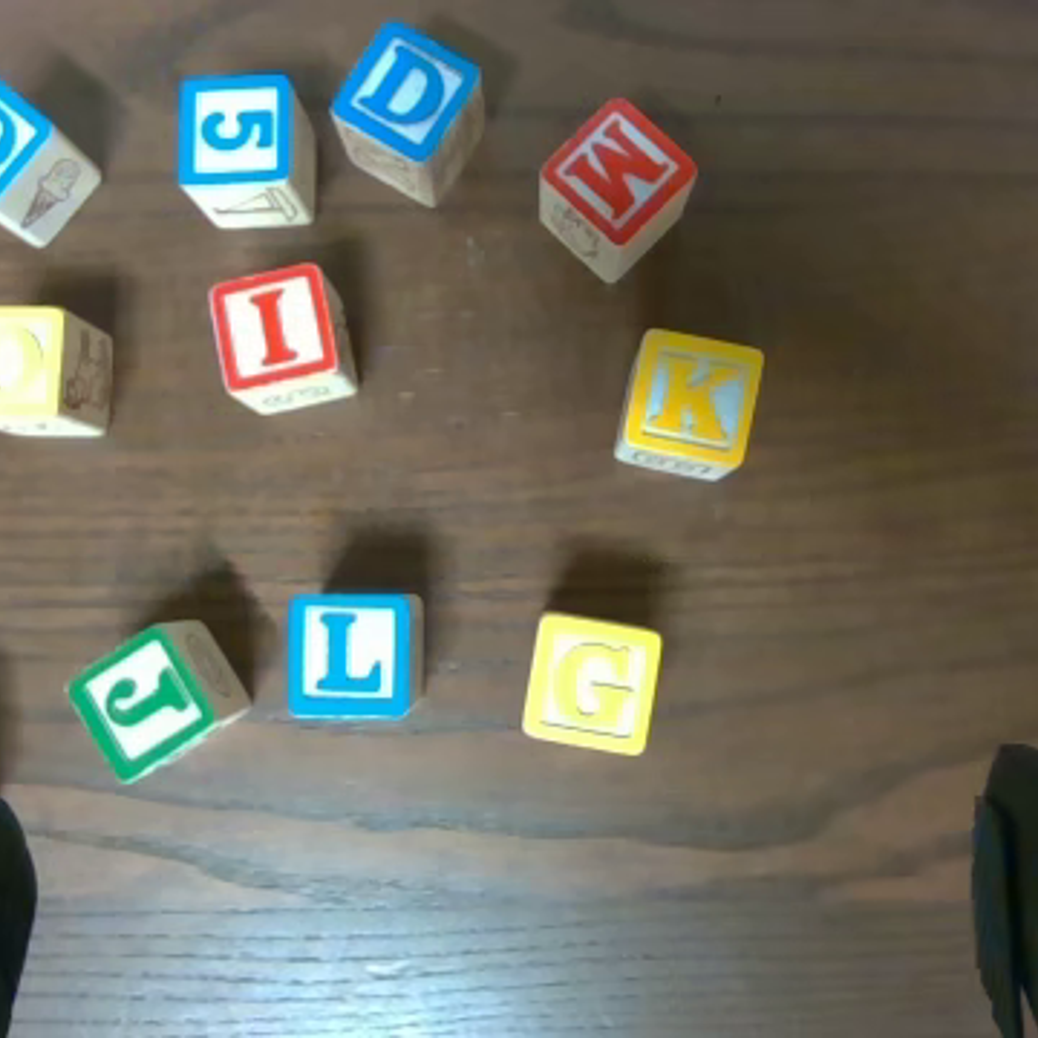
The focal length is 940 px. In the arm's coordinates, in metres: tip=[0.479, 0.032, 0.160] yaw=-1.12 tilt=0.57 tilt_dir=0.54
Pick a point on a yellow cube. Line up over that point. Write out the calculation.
Yellow cube: at (589, 702)
Going straight down, the gripper lands at: (512, 722)
Gap right in the image: about 0.020 m
Gap up in the image: about 0.007 m
Image right, in the arm's axes = (cos(yaw), sin(yaw)) = (cos(-1.12), sin(-1.12)) = (0.436, -0.900)
Image up, in the arm's axes = (-sin(yaw), cos(yaw)) = (0.900, 0.436)
Move = gap right * image right + gap up * image up = 0.020 * (0.436, -0.900) + 0.007 * (0.900, 0.436) = (0.015, -0.015) m
Target = tip + move = (0.479, 0.032) + (0.015, -0.015) = (0.494, 0.017) m
Length of the move = sqrt(0.015^2 + (-0.015)^2) = 0.021 m
Lined up to begin with (within 0.02 m)? 0.021 >= 0.02, so no
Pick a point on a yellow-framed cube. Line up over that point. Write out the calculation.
Yellow-framed cube: at (33, 358)
Going straight down, the gripper lands at: (512, 722)
Gap right in the image: about -0.124 m
Gap up in the image: about 0.095 m
Image right, in the arm's axes = (cos(yaw), sin(yaw)) = (cos(-1.12), sin(-1.12)) = (0.436, -0.900)
Image up, in the arm's axes = (-sin(yaw), cos(yaw)) = (0.900, 0.436)
Move = gap right * image right + gap up * image up = -0.124 * (0.436, -0.900) + 0.095 * (0.900, 0.436) = (0.031, 0.153) m
Target = tip + move = (0.479, 0.032) + (0.031, 0.153) = (0.510, 0.185) m
Length of the move = sqrt(0.031^2 + 0.153^2) = 0.156 m
Lined up to begin with (within 0.02 m)? 0.156 >= 0.02, so no
